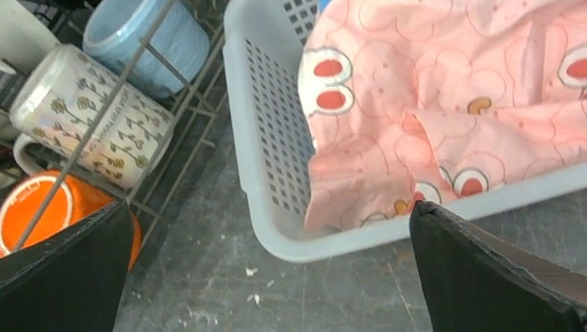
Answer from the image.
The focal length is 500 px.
- Quick one: depth of the surface at column 307, row 97? [m]
- 0.386 m
- Is it the surface at column 404, row 269 or the surface at column 169, row 210 that's closer to the camera?
- the surface at column 404, row 269
- Depth of the surface at column 23, row 165 from the viewer? [m]
- 0.448 m
- Compute the depth of the surface at column 166, row 257 in camera coordinates. [m]
- 0.479 m
- Where along the depth axis is the surface at column 6, row 45, counting from the camera? [m]
- 0.498 m
- Distance from camera to the surface at column 219, row 311: does it exceed 0.6 m? Return a boolean.
- false
